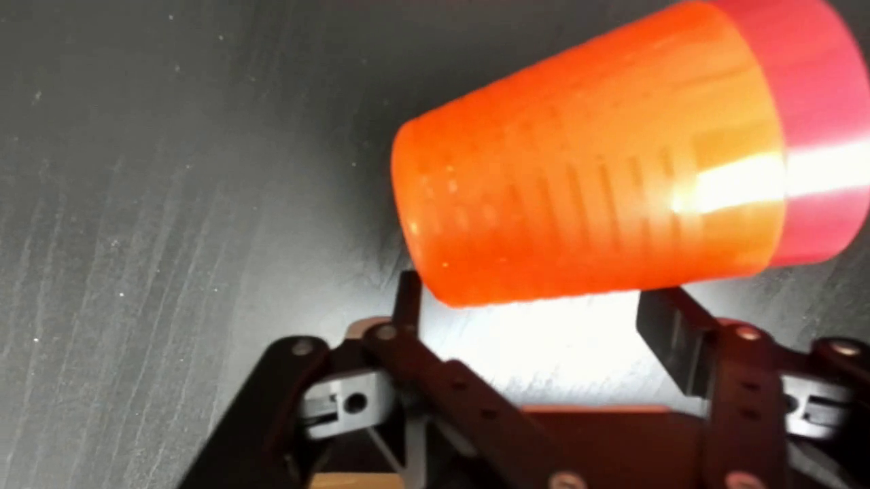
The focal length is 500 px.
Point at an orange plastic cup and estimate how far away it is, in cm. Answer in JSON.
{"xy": [590, 177], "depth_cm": 10.7}
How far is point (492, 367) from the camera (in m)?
0.19
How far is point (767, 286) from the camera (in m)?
0.19
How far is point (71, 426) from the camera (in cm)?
18.8
